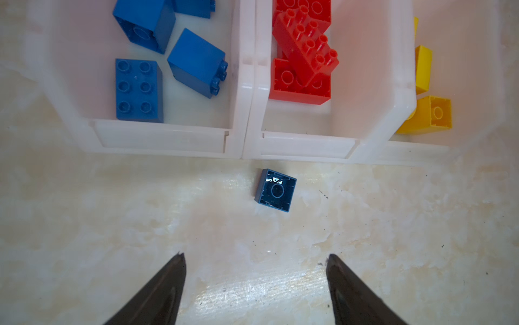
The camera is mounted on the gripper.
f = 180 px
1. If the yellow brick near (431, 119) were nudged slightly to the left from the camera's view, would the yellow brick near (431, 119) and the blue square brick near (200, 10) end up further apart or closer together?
Closer together
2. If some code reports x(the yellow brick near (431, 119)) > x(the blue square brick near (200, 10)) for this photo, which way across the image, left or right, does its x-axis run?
Right
